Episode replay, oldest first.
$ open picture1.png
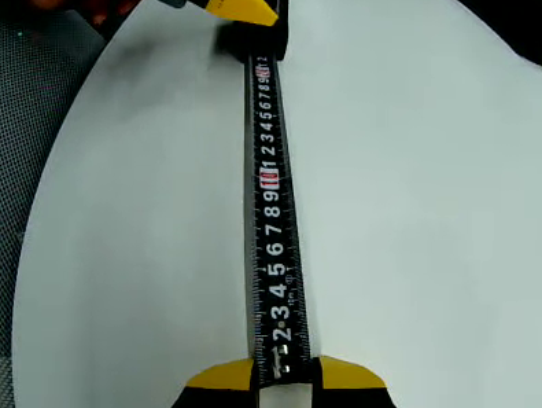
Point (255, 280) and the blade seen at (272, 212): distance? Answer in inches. roughly 1.5 inches
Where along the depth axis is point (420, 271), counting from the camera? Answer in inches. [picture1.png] roughly 5.4 inches
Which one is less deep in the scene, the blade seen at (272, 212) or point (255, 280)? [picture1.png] point (255, 280)
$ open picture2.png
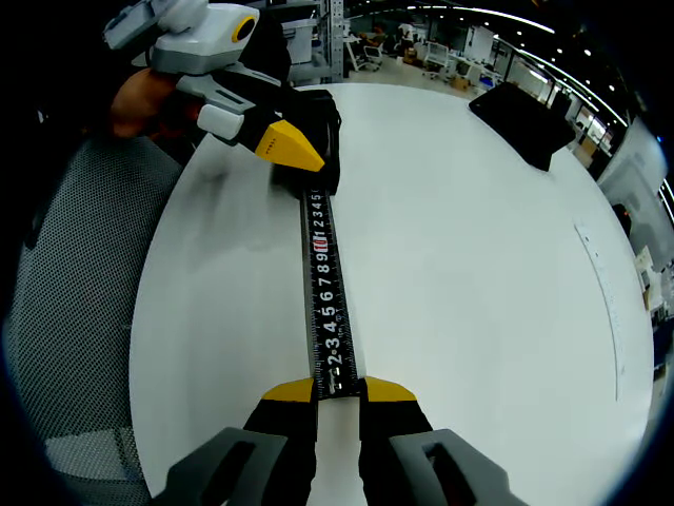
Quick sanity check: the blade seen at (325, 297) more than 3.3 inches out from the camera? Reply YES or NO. YES
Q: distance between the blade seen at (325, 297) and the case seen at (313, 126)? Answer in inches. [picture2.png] roughly 5.7 inches
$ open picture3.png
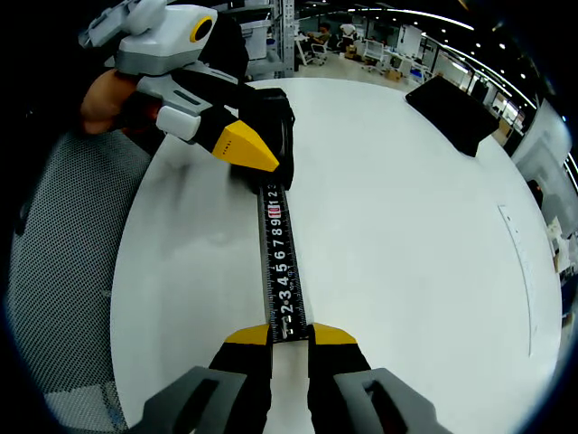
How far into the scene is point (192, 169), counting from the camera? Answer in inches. roughly 8.4 inches
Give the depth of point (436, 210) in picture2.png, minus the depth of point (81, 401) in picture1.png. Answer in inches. 3.1 inches
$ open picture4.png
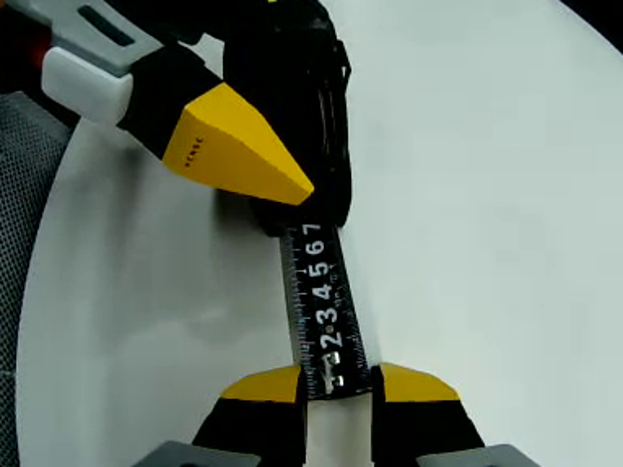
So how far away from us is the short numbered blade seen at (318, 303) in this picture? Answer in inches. roughly 5.4 inches
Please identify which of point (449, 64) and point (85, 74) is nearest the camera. point (85, 74)
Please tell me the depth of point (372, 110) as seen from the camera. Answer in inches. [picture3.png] roughly 11.5 inches
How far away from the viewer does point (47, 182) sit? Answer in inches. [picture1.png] roughly 7.2 inches
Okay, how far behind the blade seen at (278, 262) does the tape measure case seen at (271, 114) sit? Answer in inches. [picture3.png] roughly 1.0 inches
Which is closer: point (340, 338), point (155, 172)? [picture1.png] point (340, 338)
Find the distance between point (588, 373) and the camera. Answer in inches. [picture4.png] roughly 4.6 inches
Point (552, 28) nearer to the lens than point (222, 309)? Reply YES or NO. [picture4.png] NO
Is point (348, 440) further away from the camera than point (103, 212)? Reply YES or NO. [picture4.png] NO
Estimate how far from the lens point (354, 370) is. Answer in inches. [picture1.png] roughly 3.4 inches
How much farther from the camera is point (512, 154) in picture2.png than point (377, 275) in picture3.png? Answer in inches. 4.6 inches
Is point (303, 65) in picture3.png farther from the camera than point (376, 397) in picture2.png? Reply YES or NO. YES
